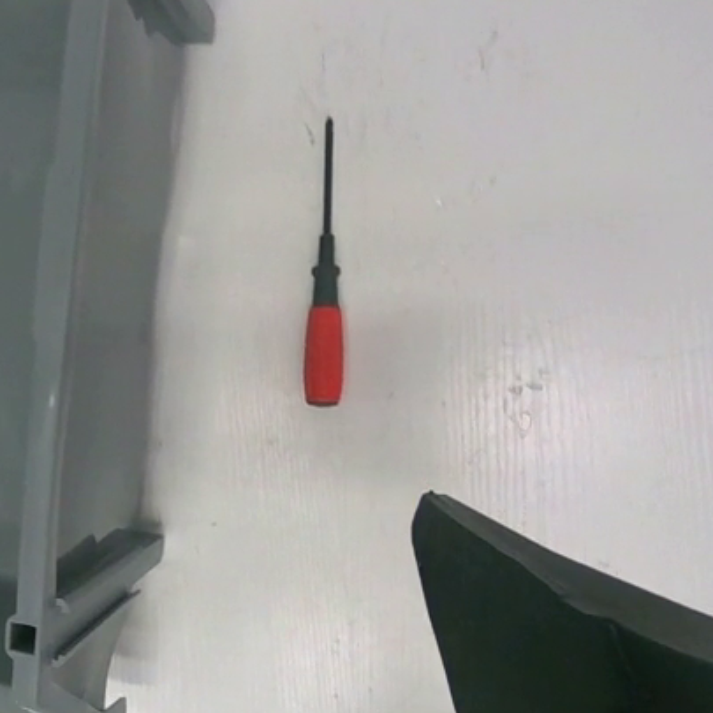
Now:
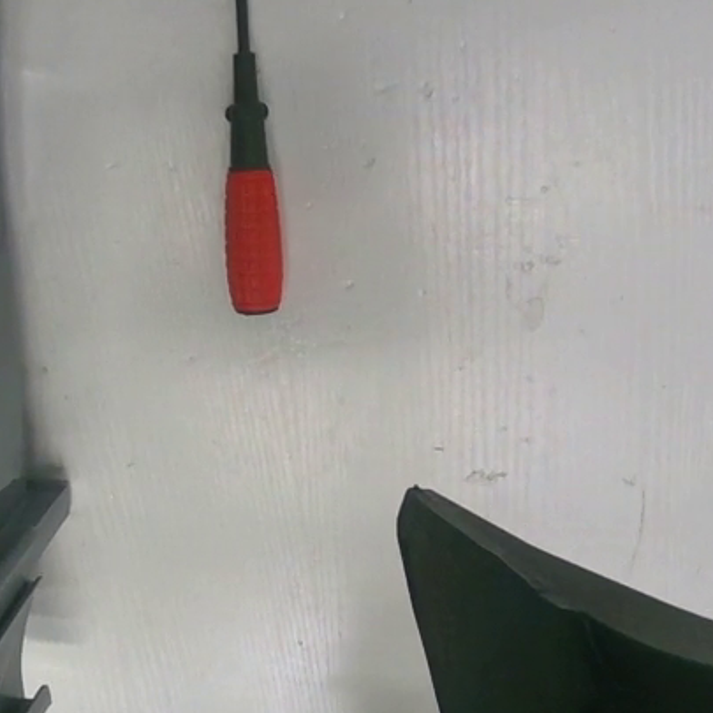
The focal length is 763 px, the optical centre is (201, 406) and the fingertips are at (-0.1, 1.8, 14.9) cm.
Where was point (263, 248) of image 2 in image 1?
[331, 359]
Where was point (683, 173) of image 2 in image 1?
[626, 332]
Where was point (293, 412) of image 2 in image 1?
[343, 489]
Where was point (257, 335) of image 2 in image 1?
[321, 427]
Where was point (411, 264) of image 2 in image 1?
[434, 383]
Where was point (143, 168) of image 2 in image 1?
[251, 303]
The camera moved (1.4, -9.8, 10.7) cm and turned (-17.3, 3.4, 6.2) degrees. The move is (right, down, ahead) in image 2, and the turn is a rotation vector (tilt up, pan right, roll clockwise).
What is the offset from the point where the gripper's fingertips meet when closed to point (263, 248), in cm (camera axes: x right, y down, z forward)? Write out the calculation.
In image 1: (331, 359)
Lens distortion: small
Without the rotation = (331, 359) rotated by (17.3, -3.4, -6.2) degrees = (273, 105)
Shift in y = 105 - 248 = -143 px
Pixels from centre = 105 - 406 = -301 px
Depth = (focal length * move down - pixels from centre * move ahead) / shift = (763 * (-9.8) - (-301) * 10.7) / (-143) = (-7477.4 - (-3220.7)) / (-143) = -4256.7 / (-143) = 29.8 cm
Right of the camera = (x - centre x) * depth / focal length = (263 - 201) * 29.8 / 763 = 2.4 cm
Down from the camera = (y - centre y) * depth / focal length = (248 - 406) * 29.8 / 763 = -6.2 cm
Offset = (right, down, depth) - fingertips = (2.4, -6.2, 29.8) - (-0.1, 1.8, 14.9) = (2.5, -8.0, 14.9) cm
Between the fingers? no
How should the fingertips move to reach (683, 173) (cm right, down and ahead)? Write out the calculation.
In image 1: (626, 332)
Lens distortion: small
Without the rotation = (626, 332) rotated by (17.3, -3.4, -6.2) degrees = (579, 44)
Shift in y = 44 - 173 = -129 px
Pixels from centre = 44 - 406 = -362 px
Depth = (focal length * move down - pixels from centre * move ahead) / shift = (763 * (-9.8) - (-362) * 10.7) / (-129) = (-7477.4 - (-3873.4)) / (-129) = -3604 / (-129) = 27.9 cm
Right of the camera ~ 17.8 cm
Down from the camera ~ -8.7 cm
Offset = (right, down, depth) - fingertips = (17.8, -8.7, 27.9) - (-0.1, 1.8, 14.9) = (17.9, -10.5, 13.0) cm
Between the fingers? no
